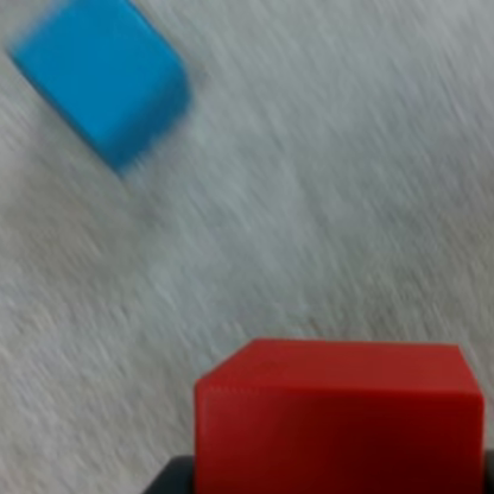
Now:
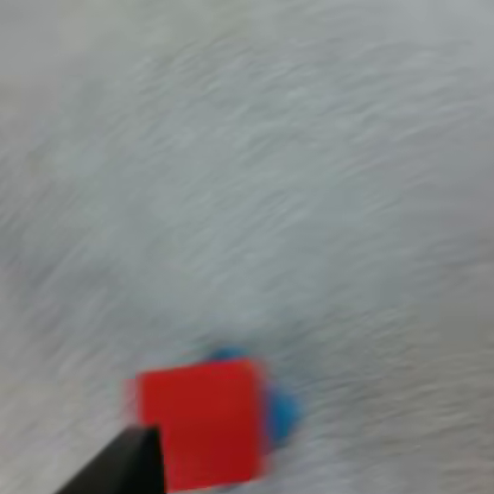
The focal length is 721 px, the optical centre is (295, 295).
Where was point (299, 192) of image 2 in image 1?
out of view
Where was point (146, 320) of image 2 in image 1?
out of view
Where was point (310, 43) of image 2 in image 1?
out of view
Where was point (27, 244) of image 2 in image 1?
out of view
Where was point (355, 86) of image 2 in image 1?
out of view
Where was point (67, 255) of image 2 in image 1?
out of view
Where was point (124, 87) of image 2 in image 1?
out of view
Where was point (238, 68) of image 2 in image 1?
out of view
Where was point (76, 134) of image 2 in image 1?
out of view
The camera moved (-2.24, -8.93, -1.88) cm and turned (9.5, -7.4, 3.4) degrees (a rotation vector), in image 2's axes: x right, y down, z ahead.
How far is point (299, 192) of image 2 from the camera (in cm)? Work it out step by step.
Same point in image 1: out of view, so can't triangulate
Estimated depth ~ 31.7 cm
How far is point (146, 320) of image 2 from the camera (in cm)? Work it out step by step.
Same point in image 1: out of view, so can't triangulate
Estimated depth ~ 31.0 cm
